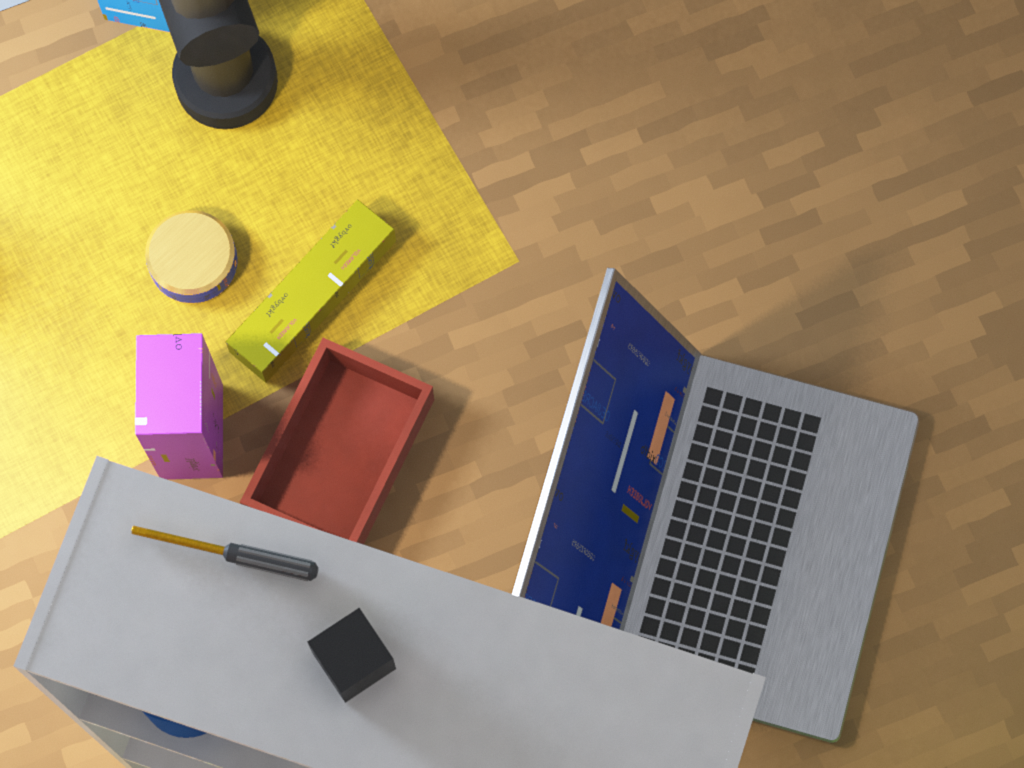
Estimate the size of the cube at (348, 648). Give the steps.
Real size: about 4.6 cm
Opposite edges: (333, 625), (371, 684)
Size in the image = sqrt((371 - 333)^2 + (684 - 625)^2) = 70 px
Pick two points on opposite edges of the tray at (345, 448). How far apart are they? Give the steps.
Real size: about 11.9 cm
Opposite edges: (282, 418), (397, 474)
Size in the image = sqrt((397 - 282)^2 + (474 - 418)^2) = 128 px
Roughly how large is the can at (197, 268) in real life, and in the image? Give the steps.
Real size: about 9.0 cm
Opposite edges: (170, 215), (212, 298)
Size in the image = sqrt((212 - 170)^2 + (298 - 215)^2) = 93 px
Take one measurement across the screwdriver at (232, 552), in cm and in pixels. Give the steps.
Real size: about 12.8 cm
Opposite edges: (132, 529), (317, 572)
Size in the image = sqrt((317 - 132)^2 + (572 - 529)^2) = 190 px
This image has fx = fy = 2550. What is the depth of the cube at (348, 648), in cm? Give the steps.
Depth = focal length * real size / size in the image = 2550 * 4.6 / 70 = 167.6 cm
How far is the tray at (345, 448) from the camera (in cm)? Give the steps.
Depth = focal length * real size / size in the image = 2550 * 11.9 / 128 = 237.1 cm
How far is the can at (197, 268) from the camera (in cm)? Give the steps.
Depth = focal length * real size / size in the image = 2550 * 9.0 / 93 = 246.8 cm
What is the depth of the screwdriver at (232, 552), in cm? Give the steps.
Depth = focal length * real size / size in the image = 2550 * 12.8 / 190 = 171.8 cm
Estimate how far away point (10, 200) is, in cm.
247.1
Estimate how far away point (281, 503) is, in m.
2.38
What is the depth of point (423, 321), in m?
2.44
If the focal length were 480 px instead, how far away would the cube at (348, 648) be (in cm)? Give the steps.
Depth = focal length * real size / size in the image = 480 * 4.6 / 70 = 31.5 cm
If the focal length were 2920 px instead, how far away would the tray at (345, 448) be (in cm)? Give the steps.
Depth = focal length * real size / size in the image = 2920 * 11.9 / 128 = 271.5 cm
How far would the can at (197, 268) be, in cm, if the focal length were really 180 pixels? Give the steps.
Depth = focal length * real size / size in the image = 180 * 9.0 / 93 = 17.4 cm
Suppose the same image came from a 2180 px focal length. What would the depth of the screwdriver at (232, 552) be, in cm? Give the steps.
Depth = focal length * real size / size in the image = 2180 * 12.8 / 190 = 146.9 cm
